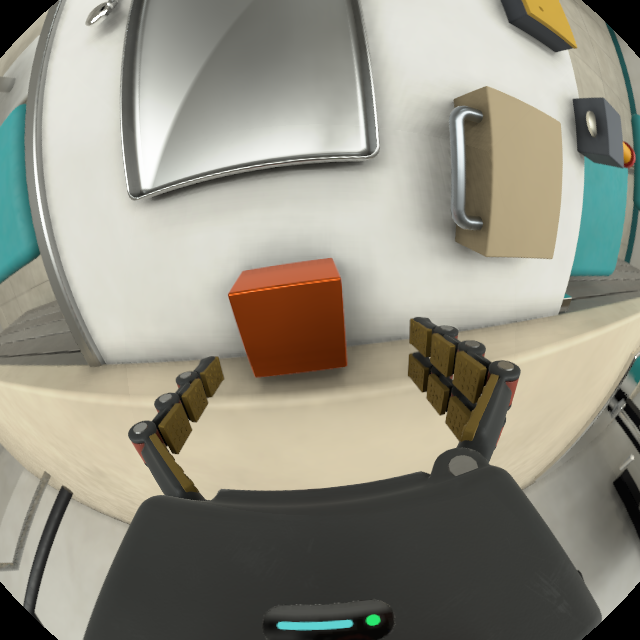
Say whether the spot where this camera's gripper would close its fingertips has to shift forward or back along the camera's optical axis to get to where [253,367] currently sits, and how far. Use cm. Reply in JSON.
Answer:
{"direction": "forward", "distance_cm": 3.1}

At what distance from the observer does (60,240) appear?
6.34 inches

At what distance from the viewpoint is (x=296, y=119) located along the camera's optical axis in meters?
0.14

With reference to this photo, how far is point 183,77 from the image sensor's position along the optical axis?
110 mm

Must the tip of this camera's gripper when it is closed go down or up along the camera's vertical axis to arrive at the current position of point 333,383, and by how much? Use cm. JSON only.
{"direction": "down", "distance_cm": 2.7}

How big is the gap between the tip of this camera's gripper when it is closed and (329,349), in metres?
0.03

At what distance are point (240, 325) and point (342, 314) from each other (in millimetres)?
75

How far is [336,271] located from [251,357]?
9.4cm

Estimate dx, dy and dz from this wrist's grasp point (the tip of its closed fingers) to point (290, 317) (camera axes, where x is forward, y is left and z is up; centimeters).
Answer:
(1.0, 1.8, 2.8)

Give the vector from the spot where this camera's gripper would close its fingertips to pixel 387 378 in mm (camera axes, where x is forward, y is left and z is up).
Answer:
(36, -61, -23)

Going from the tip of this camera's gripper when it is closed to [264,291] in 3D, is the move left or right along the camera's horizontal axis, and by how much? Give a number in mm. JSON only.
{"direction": "left", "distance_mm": 34}

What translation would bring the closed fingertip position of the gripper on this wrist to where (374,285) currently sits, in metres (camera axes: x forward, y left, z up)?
(0.057, -0.054, 0.058)

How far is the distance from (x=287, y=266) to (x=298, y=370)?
0.09 metres

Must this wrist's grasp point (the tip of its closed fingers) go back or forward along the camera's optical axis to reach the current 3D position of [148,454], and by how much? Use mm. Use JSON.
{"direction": "back", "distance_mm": 93}

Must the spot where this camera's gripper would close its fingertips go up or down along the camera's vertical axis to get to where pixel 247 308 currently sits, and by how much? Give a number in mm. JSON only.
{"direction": "up", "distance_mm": 35}

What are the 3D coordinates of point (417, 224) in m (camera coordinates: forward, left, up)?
(0.196, -0.085, 0.084)

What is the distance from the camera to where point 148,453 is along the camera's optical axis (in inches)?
2.91

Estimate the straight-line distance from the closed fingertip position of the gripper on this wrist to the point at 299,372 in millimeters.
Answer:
43

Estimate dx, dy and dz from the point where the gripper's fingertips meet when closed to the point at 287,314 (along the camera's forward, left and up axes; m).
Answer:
(0.009, 0.020, 0.030)

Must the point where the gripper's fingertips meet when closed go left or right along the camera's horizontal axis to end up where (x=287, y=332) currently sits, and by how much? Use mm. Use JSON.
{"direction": "left", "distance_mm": 21}
